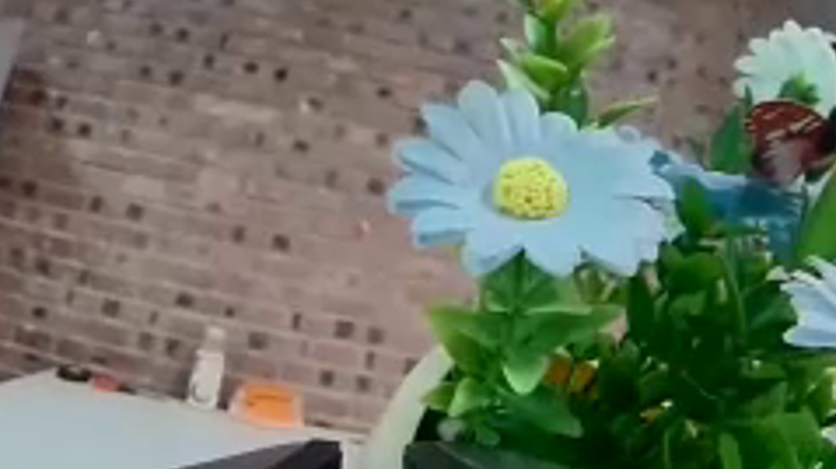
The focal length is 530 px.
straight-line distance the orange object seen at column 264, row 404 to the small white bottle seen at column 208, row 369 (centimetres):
14.1
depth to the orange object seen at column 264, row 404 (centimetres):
107.4
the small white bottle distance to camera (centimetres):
107.1
